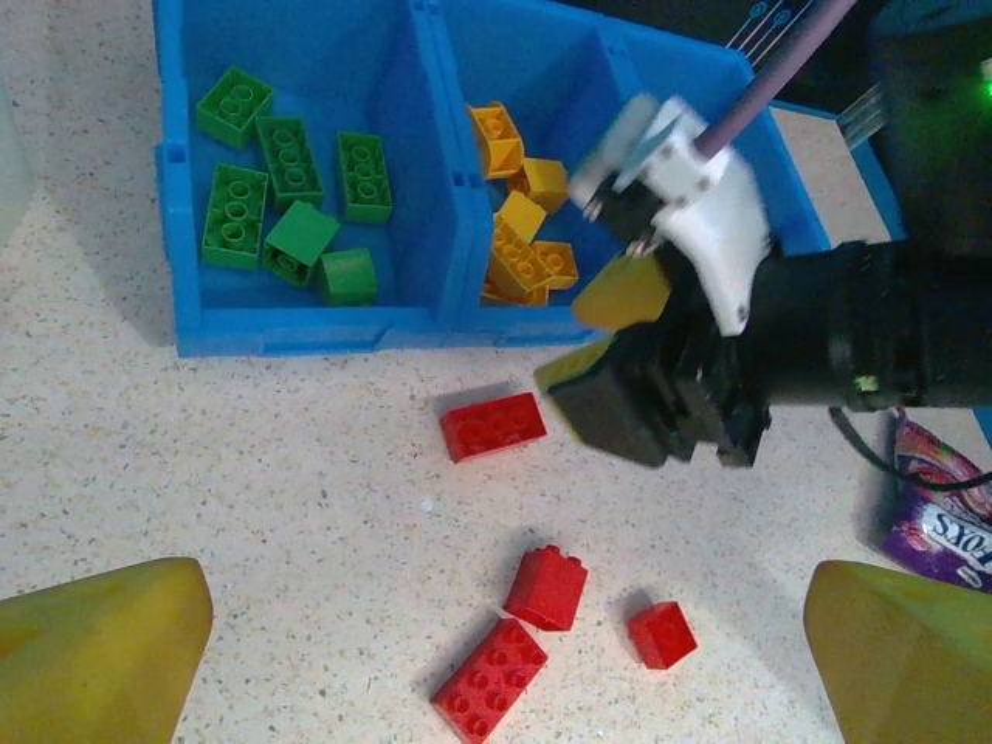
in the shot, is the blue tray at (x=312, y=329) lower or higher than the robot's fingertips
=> higher
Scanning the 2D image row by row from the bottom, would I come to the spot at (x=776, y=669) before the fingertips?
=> yes
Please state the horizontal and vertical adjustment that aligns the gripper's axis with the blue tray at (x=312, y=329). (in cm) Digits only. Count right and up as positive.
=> -10.7, -5.9
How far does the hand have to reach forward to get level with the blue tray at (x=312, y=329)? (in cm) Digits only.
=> 23.9
